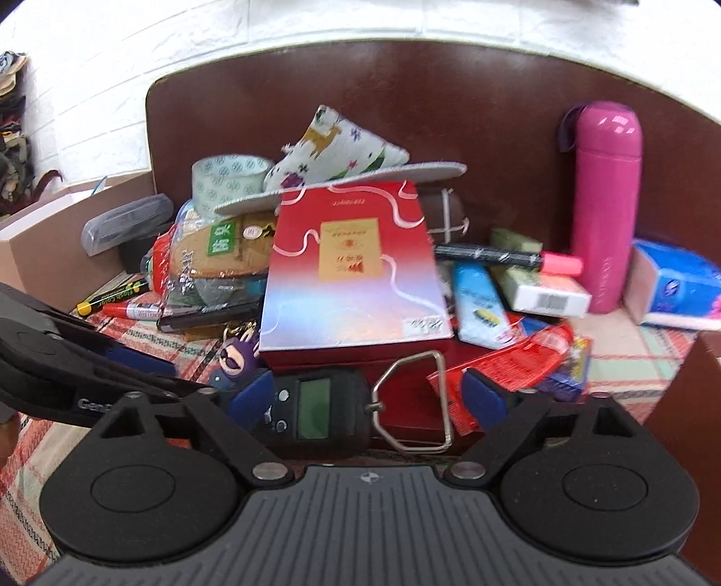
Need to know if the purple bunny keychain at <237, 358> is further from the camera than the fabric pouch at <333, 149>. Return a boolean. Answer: False
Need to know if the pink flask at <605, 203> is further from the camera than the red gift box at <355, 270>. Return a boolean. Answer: True
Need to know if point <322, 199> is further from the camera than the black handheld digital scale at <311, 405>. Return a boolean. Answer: True
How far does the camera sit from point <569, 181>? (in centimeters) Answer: 29.4
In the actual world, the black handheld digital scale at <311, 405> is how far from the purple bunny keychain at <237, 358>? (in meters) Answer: 0.064
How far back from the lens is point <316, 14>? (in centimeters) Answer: 27.9
